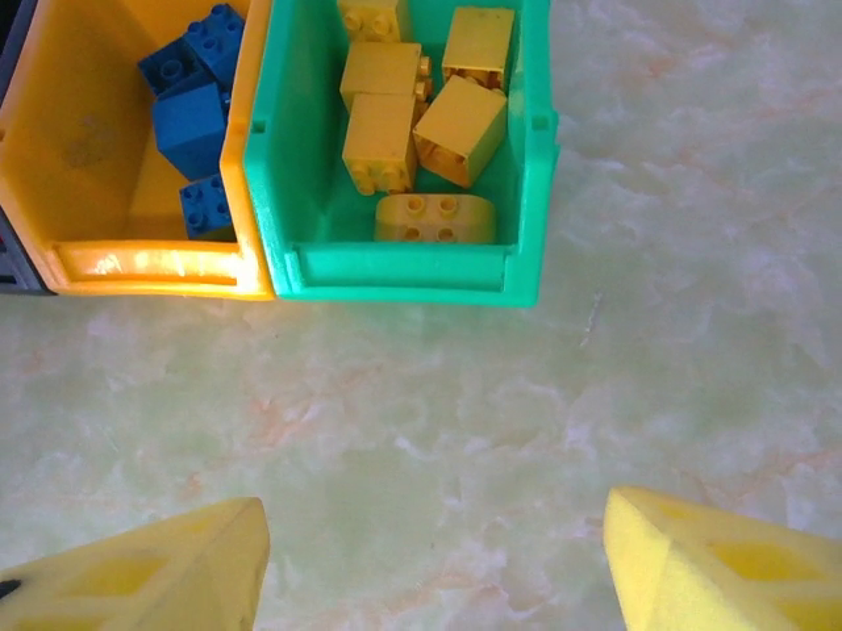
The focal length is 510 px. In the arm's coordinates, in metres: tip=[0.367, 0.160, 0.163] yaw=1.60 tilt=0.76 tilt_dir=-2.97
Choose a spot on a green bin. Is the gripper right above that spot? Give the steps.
Green bin: pixel (395, 276)
Where the gripper would land: (480, 497)
Offset right in the picture ≈ -0.030 m
Offset up in the picture ≈ 0.094 m
Picture right, in the arm's axes = (cos(yaw), sin(yaw)) = (cos(1.60), sin(1.60)) = (-0.029, 1.000)
Picture up, in the arm's axes = (-sin(yaw), cos(yaw)) = (-1.000, -0.029)
Move = offset right · picture right + offset up · picture up = -0.030 · (-0.029, 1.000) + 0.094 · (-1.000, -0.029) = (-0.093, -0.033) m
Goal = tip + move = (0.367, 0.160) + (-0.093, -0.033) = (0.274, 0.127) m
Length of the move = √((-0.093)² + (-0.033)²) = 0.099 m
Lined up (within 0.02 m)? 0.099 ≥ 0.02, so no
